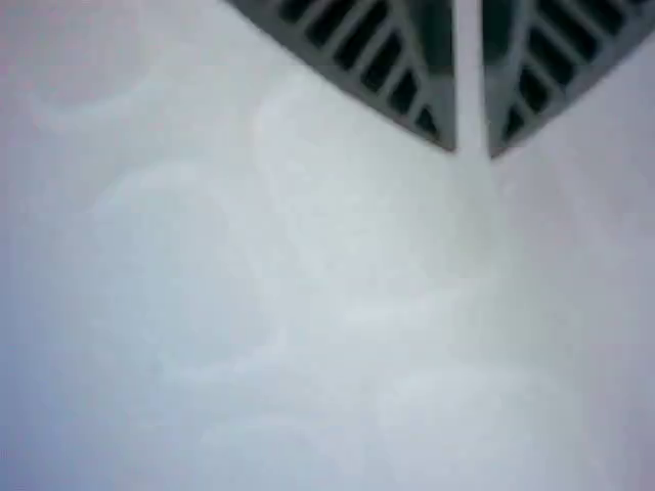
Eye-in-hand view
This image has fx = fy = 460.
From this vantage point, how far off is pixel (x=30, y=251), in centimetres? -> 13.5 cm
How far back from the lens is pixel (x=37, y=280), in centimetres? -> 13.5 cm
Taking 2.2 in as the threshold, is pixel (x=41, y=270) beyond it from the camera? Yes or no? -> yes
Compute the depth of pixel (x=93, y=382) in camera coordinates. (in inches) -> 5.4 in
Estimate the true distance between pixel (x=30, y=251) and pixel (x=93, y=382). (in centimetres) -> 4.2 cm
